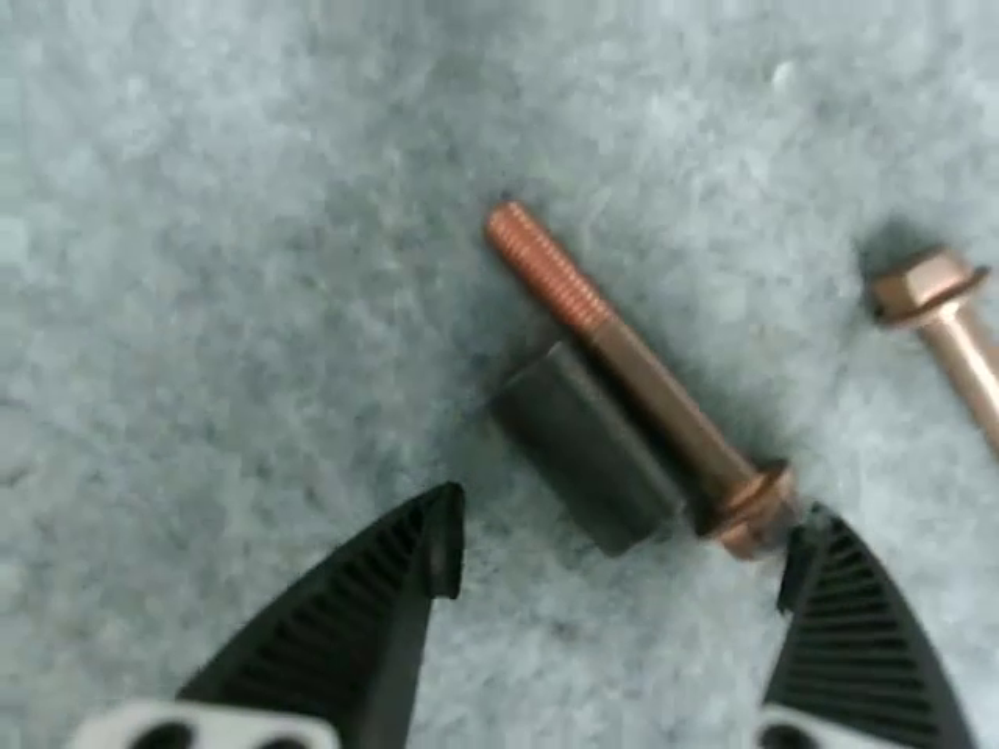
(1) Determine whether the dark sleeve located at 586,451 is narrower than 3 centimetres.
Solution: Yes
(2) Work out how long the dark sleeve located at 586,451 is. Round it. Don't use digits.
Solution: Three centimetres
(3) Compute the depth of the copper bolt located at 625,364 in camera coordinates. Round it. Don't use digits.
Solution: Twelve centimetres
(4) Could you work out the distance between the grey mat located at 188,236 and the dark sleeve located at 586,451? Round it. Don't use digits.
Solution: Eight centimetres
